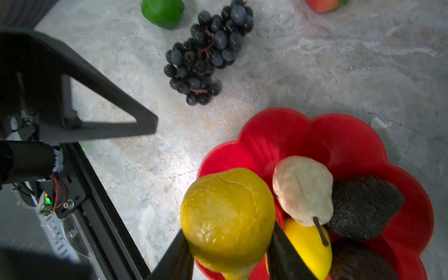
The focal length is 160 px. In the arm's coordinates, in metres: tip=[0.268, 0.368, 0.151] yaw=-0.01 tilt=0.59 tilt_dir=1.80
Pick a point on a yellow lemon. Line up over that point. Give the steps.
Yellow lemon: at (227, 208)
Spot straight below the gripper: (229, 228)
Offset right in the picture: about 0.004 m
Offset up in the picture: about 0.019 m
Picture right, in the arm's axes = (cos(yaw), sin(yaw)) = (cos(-0.01), sin(-0.01)) = (1.000, -0.010)
Picture up, in the arm's axes = (-sin(yaw), cos(yaw)) = (0.010, 1.000)
Move = offset right * picture right + offset up * picture up = 0.004 * (1.000, -0.010) + 0.019 * (0.010, 1.000) = (0.004, 0.019) m
Goal = tip + move = (0.268, 0.368) + (0.004, 0.019) = (0.272, 0.387) m
Length of the move = sqrt(0.004^2 + 0.019^2) = 0.019 m
Lined up before the move (within 0.02 m)? 0.019 < 0.02, so yes
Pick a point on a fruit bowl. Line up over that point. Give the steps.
Fruit bowl: at (332, 138)
Spot straight below the gripper: (229, 228)
Offset right in the picture: about 0.109 m
Offset up in the picture: about 0.063 m
Picture right, in the arm's axes = (cos(yaw), sin(yaw)) = (cos(-0.01), sin(-0.01)) = (1.000, -0.010)
Picture up, in the arm's axes = (-sin(yaw), cos(yaw)) = (0.010, 1.000)
Move = offset right * picture right + offset up * picture up = 0.109 * (1.000, -0.010) + 0.063 * (0.010, 1.000) = (0.110, 0.062) m
Goal = tip + move = (0.268, 0.368) + (0.110, 0.062) = (0.378, 0.430) m
Length of the move = sqrt(0.110^2 + 0.062^2) = 0.126 m
Lined up before the move (within 0.02 m)? 0.126 >= 0.02, so no
